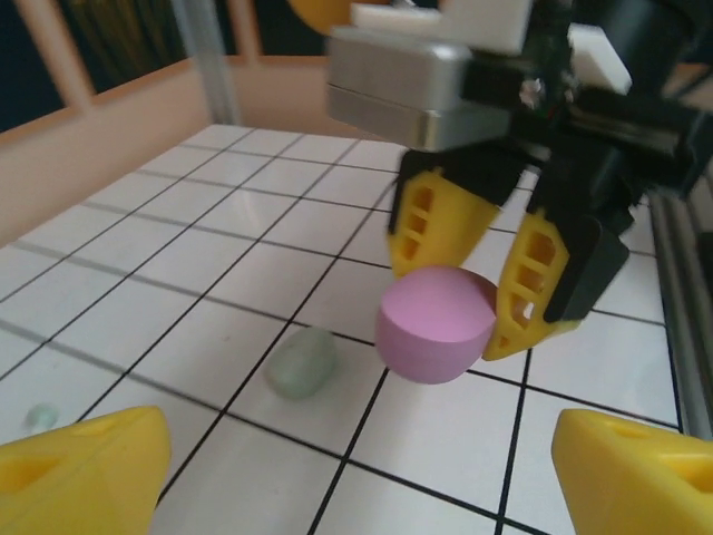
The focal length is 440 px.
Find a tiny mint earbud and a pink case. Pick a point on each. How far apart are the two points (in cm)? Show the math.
Tiny mint earbud: pixel (41, 418), depth ≈ 32.1 cm
Pink case: pixel (435, 326), depth ≈ 15.2 cm
Difference in the image plane ≈ 27.3 cm
Depth difference = 32.1 - 15.2 = 16.9 cm
Total distance = √(difference in the image plane² + depth difference²) = √(27.3² + 16.9²) = 32.1 cm
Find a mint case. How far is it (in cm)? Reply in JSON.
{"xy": [301, 363], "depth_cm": 32.5}
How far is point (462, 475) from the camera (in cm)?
27.6
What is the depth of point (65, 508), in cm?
6.2
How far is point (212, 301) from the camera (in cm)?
42.4
